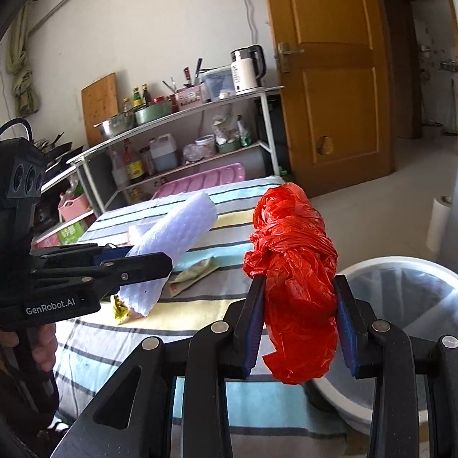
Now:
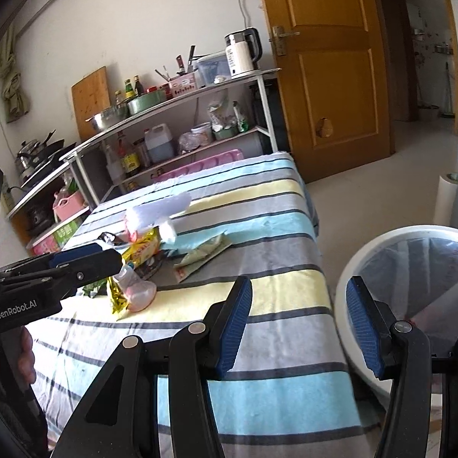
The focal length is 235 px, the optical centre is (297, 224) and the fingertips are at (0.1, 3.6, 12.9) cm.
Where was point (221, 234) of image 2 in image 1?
[211, 257]
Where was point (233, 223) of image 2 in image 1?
[222, 246]
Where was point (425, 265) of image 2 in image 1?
[397, 293]
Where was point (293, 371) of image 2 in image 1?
[254, 378]
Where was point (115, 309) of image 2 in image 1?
[117, 315]
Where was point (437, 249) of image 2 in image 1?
[409, 279]
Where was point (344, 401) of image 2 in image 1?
[291, 408]
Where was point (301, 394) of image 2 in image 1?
[259, 397]
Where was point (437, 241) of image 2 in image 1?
[410, 272]
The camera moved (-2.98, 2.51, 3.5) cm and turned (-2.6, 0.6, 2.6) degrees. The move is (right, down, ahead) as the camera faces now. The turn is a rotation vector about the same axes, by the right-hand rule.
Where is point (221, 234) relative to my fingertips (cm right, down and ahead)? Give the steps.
Same point in image 1: (211, 257)
Lens distortion: too large to triangulate
Depth by eye ≈ 26.2 cm
Right of the camera ≈ -8.8 cm
Down from the camera ≈ 1.2 cm
From the fingertips = (right, down, depth) − fingertips = (-8.8, 1.2, 26.2) − (0.1, 3.6, 12.9) = (-8.9, -2.4, 13.3) cm
Is that point where the fingertips would close? no
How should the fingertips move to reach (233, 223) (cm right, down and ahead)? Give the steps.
Same point in image 1: (222, 246)
Lens distortion: too large to triangulate
Depth by eye ≈ 30.7 cm
Right of the camera ≈ -8.6 cm
Down from the camera ≈ -0.2 cm
From the fingertips = (right, down, depth) − fingertips = (-8.6, -0.2, 30.7) − (0.1, 3.6, 12.9) = (-8.7, -3.8, 17.8) cm
Is that point where the fingertips would close? no
